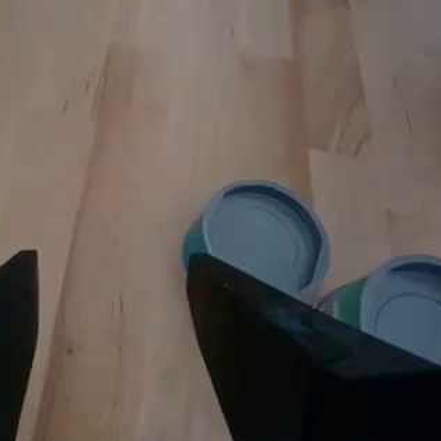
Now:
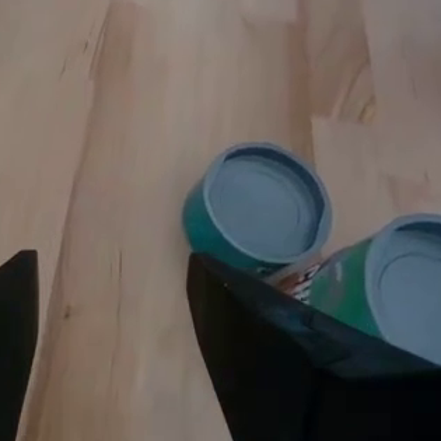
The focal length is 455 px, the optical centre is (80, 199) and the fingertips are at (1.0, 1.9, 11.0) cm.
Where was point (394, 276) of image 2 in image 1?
[390, 315]
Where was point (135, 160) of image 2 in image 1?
[135, 198]
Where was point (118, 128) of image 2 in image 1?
[118, 166]
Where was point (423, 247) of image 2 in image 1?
[419, 287]
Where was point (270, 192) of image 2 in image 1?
[269, 229]
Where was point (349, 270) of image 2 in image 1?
[345, 309]
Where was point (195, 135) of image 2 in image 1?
[194, 171]
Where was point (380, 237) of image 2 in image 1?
[375, 276]
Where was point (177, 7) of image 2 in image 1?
[175, 48]
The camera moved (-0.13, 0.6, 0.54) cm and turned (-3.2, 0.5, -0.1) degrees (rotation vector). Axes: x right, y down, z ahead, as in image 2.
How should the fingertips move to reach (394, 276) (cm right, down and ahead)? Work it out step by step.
In image 1: (390, 315)
Lens distortion: small
Without the rotation = (390, 315) rotated by (3.2, -0.5, 0.1) degrees = (380, 288)
Disparity in x = 380 − 394 = -14 px
Pixels from centre = 380 − 80 = 300 px
Depth = (focal length × move right − pixels from centre × move ahead) / disparity = (455 × (-0.13) − 300 × 0.54) / (-14) = (-59.15 − 162) / (-14) = -221.15 / (-14) = 15.8 cm
Right of the camera ≈ 11.1 cm
Down from the camera ≈ 2.7 cm
From the fingertips = (right, down, depth) − fingertips = (11.1, 2.7, 15.8) − (1.0, 1.9, 11.0) = (10.1, 0.8, 4.8) cm
Would closing now pinch that exact spot? no
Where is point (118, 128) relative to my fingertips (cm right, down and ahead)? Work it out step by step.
In image 1: (118, 166)
Lens distortion: small, but the parallax is too slight for a reliable depth
Depth ≈ 26.9 cm
Right of the camera = (x − centre x) × depth / focal length = (118 − 80) × 26.9 / 455 = 2.2 cm
Down from the camera = (y − centre y) × depth / focal length = (128 − 199) × 26.9 / 455 = -4.2 cm
From the fingertips = (right, down, depth) − fingertips = (2.2, -4.2, 26.9) − (1.0, 1.9, 11.0) = (1.2, -6.1, 15.9) cm
Would closing now pinch that exact spot? no
